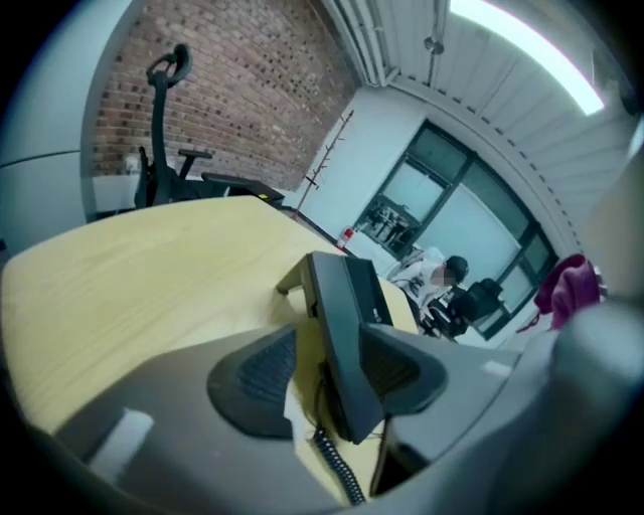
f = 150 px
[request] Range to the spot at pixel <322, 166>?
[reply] About 5.3 ft from the camera.
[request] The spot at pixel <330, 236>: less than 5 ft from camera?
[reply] no
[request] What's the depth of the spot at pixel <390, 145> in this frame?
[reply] Looks like 5.8 ft.
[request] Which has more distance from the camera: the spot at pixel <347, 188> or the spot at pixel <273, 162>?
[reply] The spot at pixel <347, 188> is further away.
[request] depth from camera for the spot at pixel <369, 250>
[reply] 7.9 ft.
